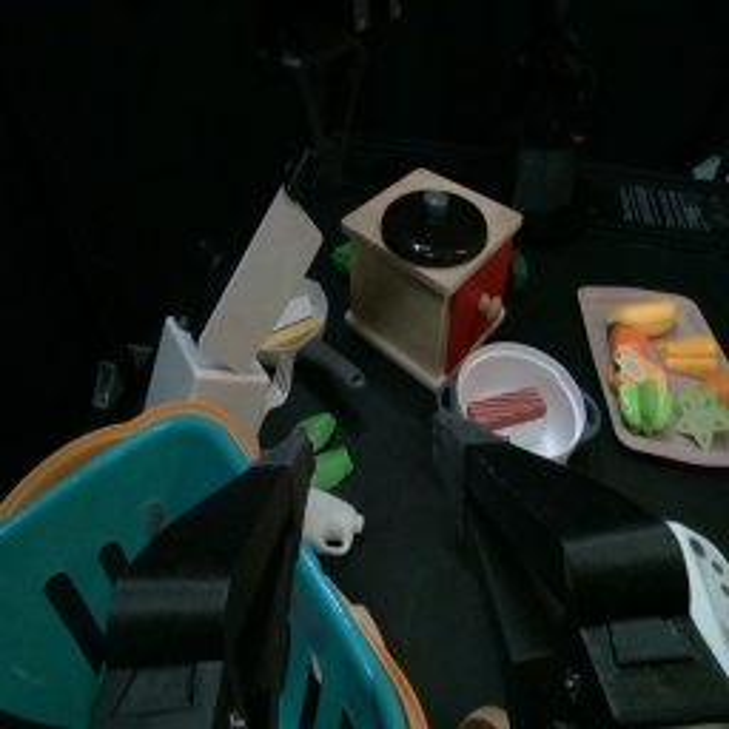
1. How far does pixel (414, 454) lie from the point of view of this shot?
The camera is 40.3 cm from pixel (414, 454).
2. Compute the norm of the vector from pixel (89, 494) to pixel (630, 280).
Estimated: 56.9 cm.
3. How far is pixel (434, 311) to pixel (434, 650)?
Somewhere around 21.1 cm.
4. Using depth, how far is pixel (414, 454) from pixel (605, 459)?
Just about 16.5 cm.
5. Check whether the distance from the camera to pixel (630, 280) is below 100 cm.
yep
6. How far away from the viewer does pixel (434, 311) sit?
40.8 cm, roughly.
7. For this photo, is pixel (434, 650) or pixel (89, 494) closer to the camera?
Pixel (89, 494) is closest.
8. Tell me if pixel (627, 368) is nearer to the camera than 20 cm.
nope
